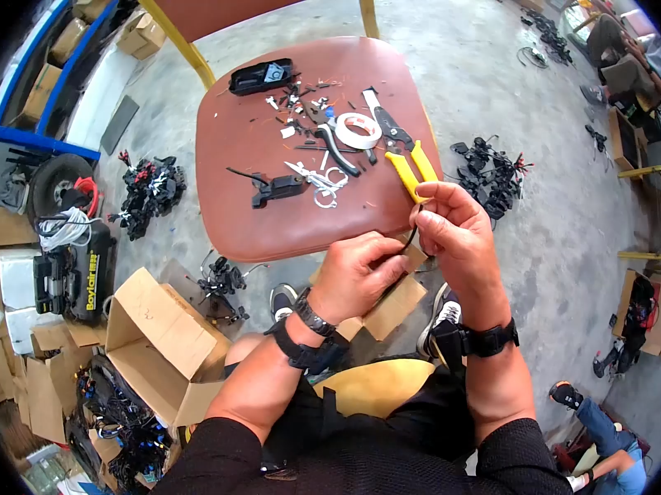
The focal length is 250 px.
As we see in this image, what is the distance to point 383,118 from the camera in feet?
1.071

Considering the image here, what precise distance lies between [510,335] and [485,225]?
0.137 m

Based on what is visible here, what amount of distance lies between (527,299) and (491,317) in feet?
2.346

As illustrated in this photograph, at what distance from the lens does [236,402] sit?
26.8 centimetres

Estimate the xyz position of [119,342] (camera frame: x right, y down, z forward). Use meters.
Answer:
(-0.772, 0.339, 0.635)

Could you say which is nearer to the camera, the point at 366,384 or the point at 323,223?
the point at 323,223

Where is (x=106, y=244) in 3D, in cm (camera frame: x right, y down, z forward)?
(-108.6, -2.2, 87.2)

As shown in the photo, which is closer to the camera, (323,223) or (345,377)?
(323,223)

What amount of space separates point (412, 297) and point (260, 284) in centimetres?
49.9

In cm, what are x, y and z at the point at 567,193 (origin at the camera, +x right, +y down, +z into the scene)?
(91.6, -21.7, 64.4)

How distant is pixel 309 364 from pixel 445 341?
17.2cm

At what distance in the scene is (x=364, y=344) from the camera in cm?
82.2

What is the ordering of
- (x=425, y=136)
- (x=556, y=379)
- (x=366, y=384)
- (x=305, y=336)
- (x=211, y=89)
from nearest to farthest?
(x=305, y=336)
(x=425, y=136)
(x=211, y=89)
(x=366, y=384)
(x=556, y=379)

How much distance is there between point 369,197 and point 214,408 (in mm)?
360

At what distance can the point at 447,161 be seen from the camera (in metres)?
0.737

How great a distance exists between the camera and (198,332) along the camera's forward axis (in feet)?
2.070

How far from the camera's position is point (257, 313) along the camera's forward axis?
2.753 feet

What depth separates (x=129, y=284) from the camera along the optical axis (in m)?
0.621

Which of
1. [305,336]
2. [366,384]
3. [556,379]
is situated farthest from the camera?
[556,379]

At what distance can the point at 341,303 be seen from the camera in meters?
0.271

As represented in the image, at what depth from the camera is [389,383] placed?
1.703ft

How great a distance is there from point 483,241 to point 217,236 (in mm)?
368

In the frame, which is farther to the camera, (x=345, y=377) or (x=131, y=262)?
(x=131, y=262)
